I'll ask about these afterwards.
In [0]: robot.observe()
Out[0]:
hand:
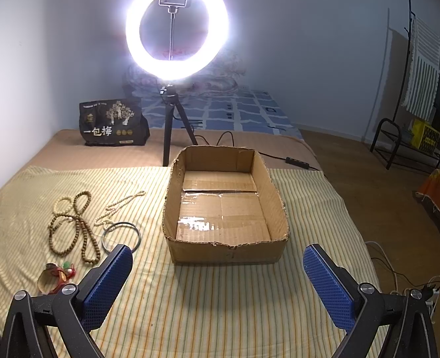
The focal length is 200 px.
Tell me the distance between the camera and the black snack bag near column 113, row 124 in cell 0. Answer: Depth: 55.3 cm.
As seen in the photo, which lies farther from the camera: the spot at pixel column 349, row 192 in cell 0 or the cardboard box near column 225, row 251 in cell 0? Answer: The more distant is the spot at pixel column 349, row 192 in cell 0.
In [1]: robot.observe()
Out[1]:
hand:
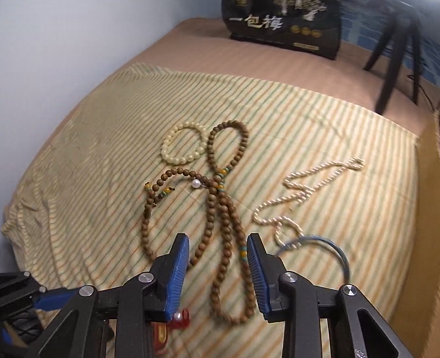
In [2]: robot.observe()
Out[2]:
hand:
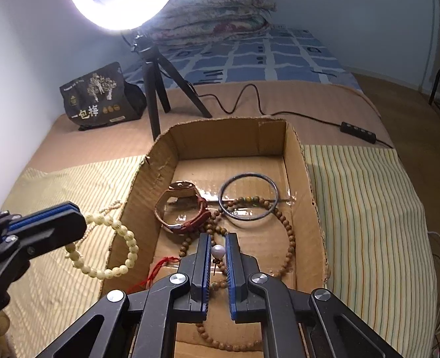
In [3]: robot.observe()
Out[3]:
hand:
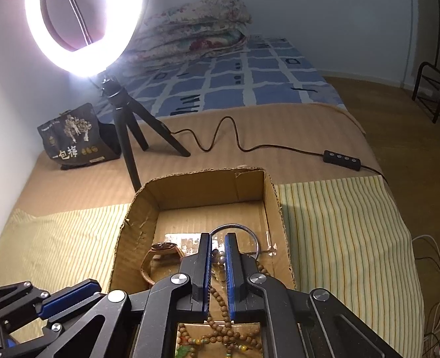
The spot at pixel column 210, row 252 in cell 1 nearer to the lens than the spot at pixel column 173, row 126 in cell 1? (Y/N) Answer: Y
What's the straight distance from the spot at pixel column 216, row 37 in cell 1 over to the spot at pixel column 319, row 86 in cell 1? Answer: Roughly 29.0 cm in a straight line.
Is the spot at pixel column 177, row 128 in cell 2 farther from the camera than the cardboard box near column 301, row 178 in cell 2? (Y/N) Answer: Y
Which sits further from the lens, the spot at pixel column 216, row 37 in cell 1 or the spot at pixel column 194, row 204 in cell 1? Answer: The spot at pixel column 216, row 37 in cell 1 is the more distant one.
